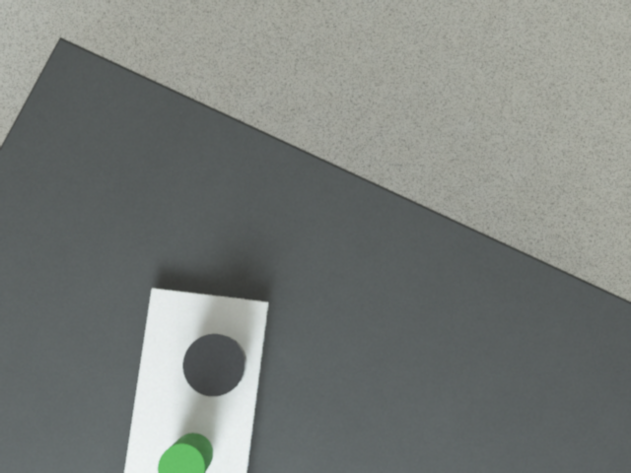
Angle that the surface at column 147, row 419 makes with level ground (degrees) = 0
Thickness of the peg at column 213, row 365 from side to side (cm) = 3.3
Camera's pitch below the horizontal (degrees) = 82
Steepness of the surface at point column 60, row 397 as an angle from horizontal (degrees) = 0
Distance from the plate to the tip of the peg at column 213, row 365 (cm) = 2.6
